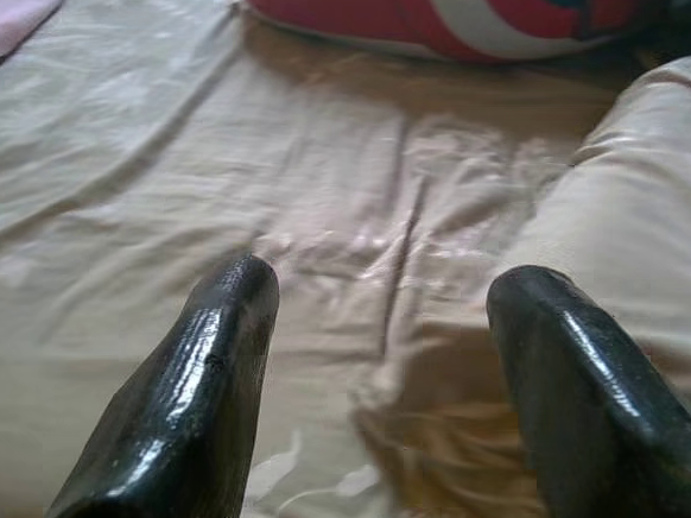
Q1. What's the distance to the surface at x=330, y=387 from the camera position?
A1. The depth is 36.2 cm.

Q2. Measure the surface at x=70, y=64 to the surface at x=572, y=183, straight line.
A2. My estimate is 64.3 cm.

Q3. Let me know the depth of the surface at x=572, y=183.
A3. Roughly 40.6 cm.

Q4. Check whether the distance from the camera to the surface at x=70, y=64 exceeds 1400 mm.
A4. No.

